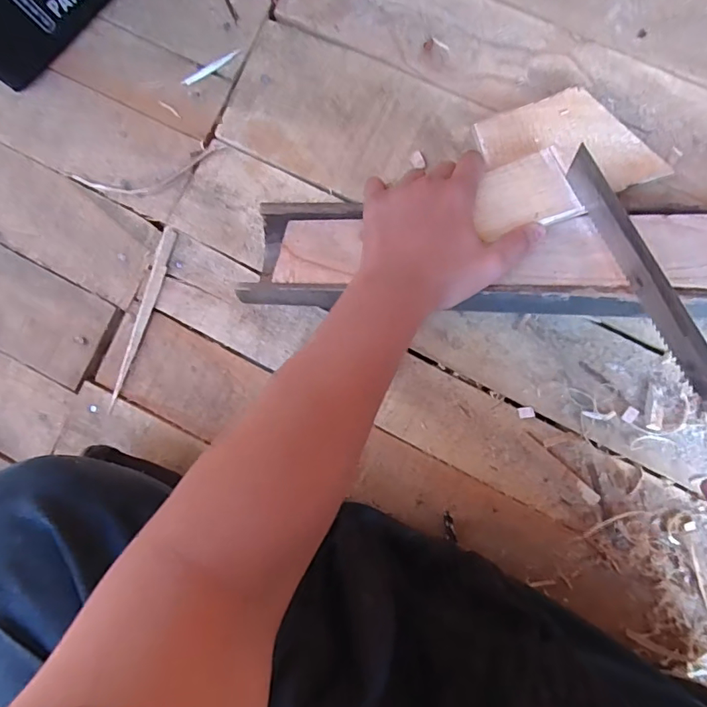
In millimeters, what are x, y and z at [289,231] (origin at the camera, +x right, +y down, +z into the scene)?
(-51, -98, 397)

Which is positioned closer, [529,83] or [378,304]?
[378,304]

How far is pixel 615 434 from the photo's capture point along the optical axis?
1.348 feet

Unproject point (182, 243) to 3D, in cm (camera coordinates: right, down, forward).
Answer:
(-15.7, -10.1, 45.3)

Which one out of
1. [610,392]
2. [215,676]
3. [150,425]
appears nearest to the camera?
[215,676]

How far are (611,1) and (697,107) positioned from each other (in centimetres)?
11.4

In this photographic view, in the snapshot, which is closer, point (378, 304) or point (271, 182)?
point (378, 304)

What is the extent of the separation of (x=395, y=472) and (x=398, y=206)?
22.6 cm

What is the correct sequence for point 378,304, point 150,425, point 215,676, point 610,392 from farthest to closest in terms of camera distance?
point 150,425 → point 610,392 → point 378,304 → point 215,676

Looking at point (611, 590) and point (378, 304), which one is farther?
point (611, 590)

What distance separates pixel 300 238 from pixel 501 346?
7.54 inches

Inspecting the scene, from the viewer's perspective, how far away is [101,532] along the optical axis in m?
0.255

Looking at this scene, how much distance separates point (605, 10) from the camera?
41.5cm

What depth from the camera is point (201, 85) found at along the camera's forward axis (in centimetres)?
45.4

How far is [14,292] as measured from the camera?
47.0cm

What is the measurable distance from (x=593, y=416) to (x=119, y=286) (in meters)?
0.437

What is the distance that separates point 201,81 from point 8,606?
43.0 centimetres

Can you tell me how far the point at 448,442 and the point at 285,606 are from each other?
0.247m

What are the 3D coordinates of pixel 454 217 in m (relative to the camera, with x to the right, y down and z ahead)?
(0.069, -0.092, 0.335)

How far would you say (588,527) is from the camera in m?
0.415

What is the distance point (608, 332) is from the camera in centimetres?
41.4

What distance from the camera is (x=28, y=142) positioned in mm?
479

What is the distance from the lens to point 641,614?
0.406 meters
